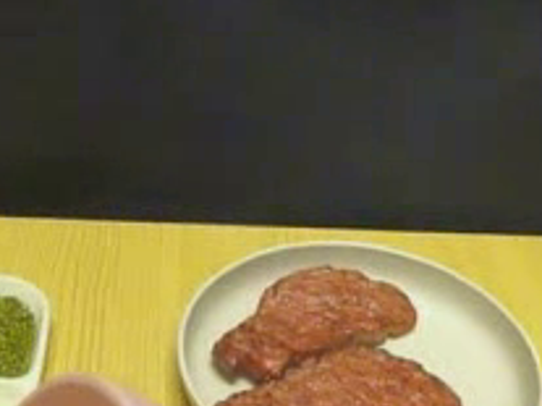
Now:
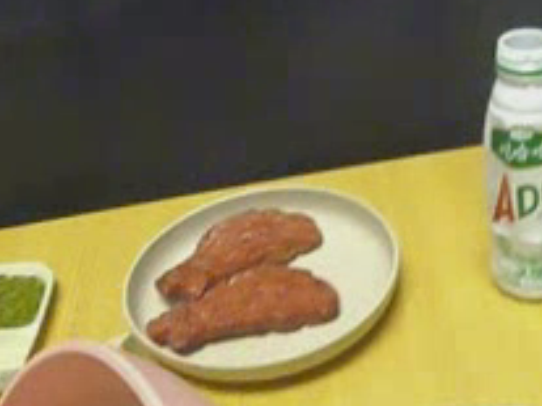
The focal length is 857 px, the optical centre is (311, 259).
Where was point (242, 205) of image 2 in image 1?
[316, 258]
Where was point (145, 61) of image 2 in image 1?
[212, 43]
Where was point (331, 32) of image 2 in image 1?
[446, 66]
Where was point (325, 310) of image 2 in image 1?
out of view
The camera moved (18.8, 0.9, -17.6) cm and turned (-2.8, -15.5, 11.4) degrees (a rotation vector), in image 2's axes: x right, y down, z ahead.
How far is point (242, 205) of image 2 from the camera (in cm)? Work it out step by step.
In image 1: (316, 258)
Lens distortion: too large to triangulate
Estimated depth ≈ 68.9 cm
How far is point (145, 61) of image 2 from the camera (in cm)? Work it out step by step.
In image 1: (212, 43)
Lens distortion: too large to triangulate
Estimated depth ≈ 70.4 cm
